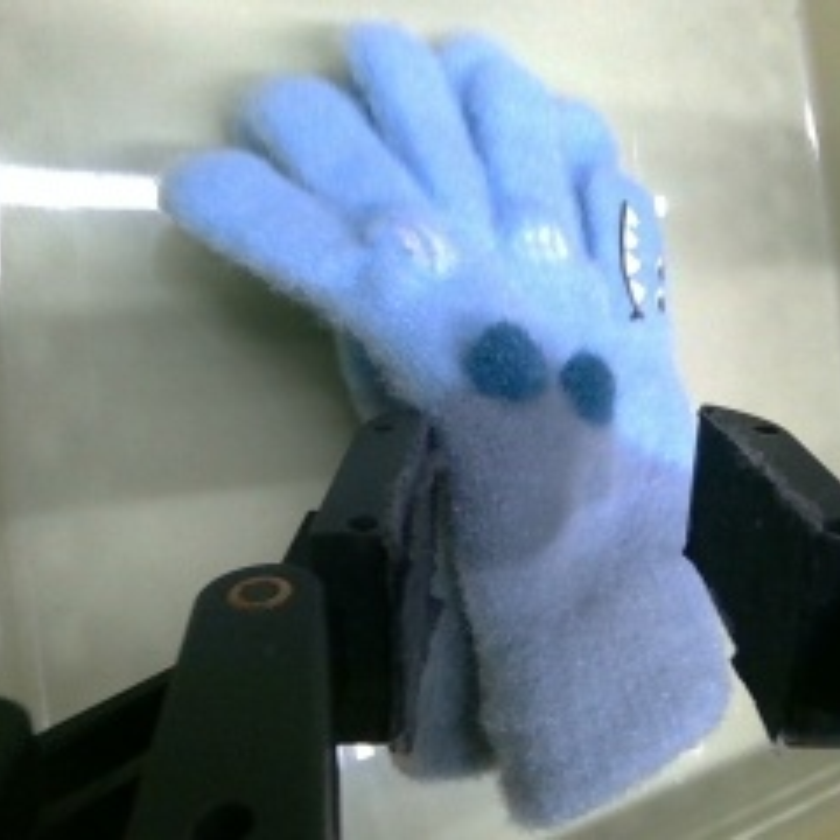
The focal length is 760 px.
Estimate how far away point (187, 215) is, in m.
0.115
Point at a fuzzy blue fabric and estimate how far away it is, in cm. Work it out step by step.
Pixel: (421, 201)
Endpoints: (350, 65), (650, 775)
Span in pixels = √((650 - 350)² + (775 - 65)²) = 771 px
Actual span ≈ 12.9 cm
Distance = focal length × actual span / span in pixels = 760 × 12.9 / 771 = 12.7 cm
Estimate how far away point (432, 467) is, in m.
0.097
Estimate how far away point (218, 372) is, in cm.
13.3
